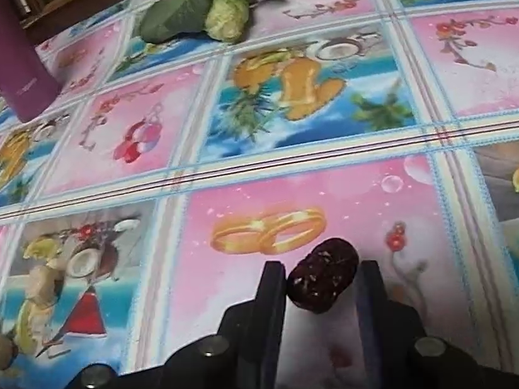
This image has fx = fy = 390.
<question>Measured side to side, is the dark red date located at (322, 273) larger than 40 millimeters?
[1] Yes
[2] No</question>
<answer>2</answer>
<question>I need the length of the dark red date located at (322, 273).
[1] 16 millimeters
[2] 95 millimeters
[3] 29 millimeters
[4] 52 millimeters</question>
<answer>3</answer>
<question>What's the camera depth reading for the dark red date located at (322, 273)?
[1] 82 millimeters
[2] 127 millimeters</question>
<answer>2</answer>
